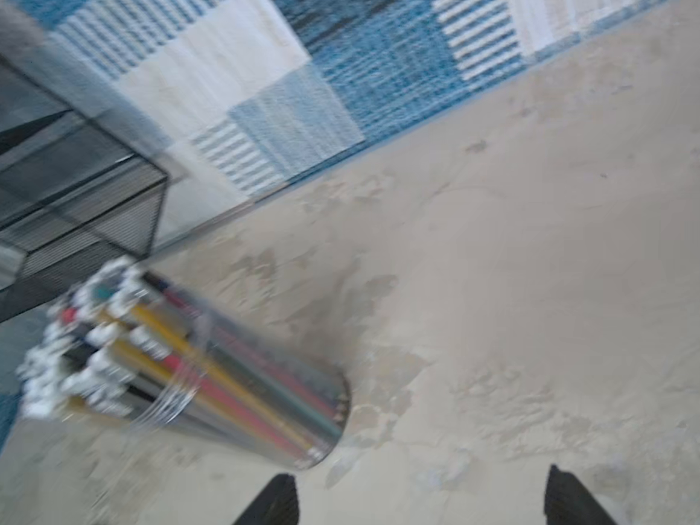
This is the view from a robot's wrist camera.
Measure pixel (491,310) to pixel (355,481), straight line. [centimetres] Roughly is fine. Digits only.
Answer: 16
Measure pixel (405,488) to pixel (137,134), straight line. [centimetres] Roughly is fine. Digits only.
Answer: 50
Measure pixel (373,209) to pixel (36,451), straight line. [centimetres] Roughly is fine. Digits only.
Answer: 53
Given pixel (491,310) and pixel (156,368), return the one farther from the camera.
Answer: pixel (491,310)
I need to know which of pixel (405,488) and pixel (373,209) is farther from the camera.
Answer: pixel (373,209)
